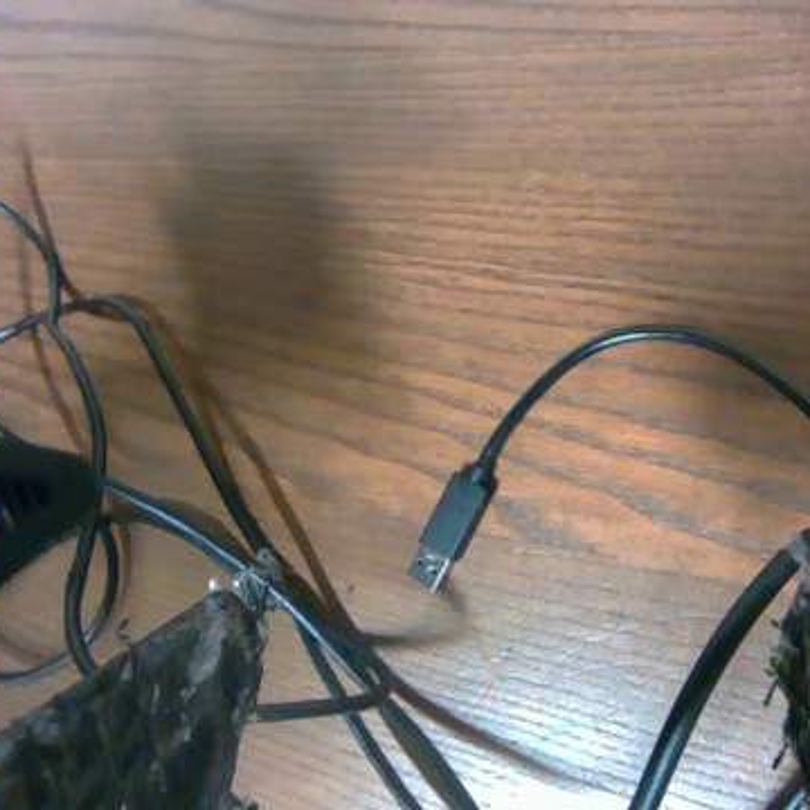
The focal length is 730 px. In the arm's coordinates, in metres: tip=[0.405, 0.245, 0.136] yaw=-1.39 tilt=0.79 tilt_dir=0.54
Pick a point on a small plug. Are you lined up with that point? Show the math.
Small plug: at (471, 487)
Going straight down, the gripper lands at: (660, 645)
Offset right in the image ≈ -0.059 m
Offset up in the image ≈ 0.050 m
Image right, in the arm's axes = (cos(yaw), sin(yaw)) = (cos(-1.39), sin(-1.39)) = (0.180, -0.984)
Image up, in the arm's axes = (-sin(yaw), cos(yaw)) = (0.984, 0.180)
Move = offset right × image right + offset up × image up = -0.059 × (0.180, -0.984) + 0.050 × (0.984, 0.180) = (0.039, 0.067) m
Goal = tip + move = (0.405, 0.245) + (0.039, 0.067) = (0.444, 0.312) m
Length of the move = √(0.039² + 0.067²) = 0.078 m
Lined up (within 0.02 m)? 0.078 ≥ 0.02, so no
